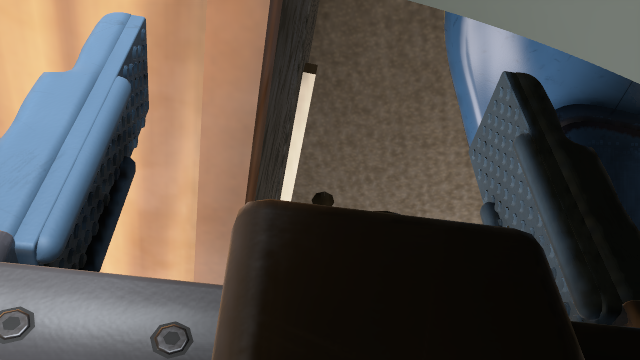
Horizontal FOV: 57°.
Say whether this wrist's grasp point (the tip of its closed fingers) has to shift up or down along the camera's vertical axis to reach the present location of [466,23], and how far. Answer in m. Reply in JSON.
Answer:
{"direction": "up", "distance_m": 0.189}

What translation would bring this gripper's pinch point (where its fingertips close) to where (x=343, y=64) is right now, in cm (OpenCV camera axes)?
(4.6, -20.6, 100.7)

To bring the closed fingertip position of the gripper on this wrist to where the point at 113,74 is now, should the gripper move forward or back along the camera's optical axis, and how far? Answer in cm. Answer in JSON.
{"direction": "back", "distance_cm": 3.4}

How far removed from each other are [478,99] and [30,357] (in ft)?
2.830

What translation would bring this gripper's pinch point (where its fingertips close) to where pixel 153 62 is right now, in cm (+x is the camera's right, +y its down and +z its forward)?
(-6.7, -2.3, 7.8)

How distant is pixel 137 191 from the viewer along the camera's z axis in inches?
11.14

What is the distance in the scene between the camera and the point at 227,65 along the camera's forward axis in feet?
0.663

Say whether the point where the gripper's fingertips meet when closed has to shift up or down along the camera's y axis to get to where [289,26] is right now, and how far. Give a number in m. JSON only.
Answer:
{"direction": "up", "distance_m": 0.088}

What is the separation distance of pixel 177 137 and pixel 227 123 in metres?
0.049

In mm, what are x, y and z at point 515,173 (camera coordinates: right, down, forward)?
(46, -2, 137)

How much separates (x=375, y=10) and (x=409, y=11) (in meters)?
0.062

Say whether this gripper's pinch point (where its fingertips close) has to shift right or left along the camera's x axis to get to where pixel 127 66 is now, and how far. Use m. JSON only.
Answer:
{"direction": "left", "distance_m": 0.042}

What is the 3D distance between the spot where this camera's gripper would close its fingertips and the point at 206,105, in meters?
0.072

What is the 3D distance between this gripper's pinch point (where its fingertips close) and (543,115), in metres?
0.056

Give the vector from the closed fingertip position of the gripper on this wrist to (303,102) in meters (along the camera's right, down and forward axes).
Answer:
(-0.027, -0.100, 0.783)

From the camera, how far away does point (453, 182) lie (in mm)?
1330

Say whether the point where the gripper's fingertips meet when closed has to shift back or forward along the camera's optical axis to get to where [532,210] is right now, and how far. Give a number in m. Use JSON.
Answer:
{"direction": "back", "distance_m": 0.030}

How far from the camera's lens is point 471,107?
34.83 inches

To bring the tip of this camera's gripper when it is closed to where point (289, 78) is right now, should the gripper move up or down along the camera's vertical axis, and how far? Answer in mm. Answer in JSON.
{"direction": "up", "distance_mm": 74}

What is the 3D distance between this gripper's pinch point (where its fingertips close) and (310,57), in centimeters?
102.9
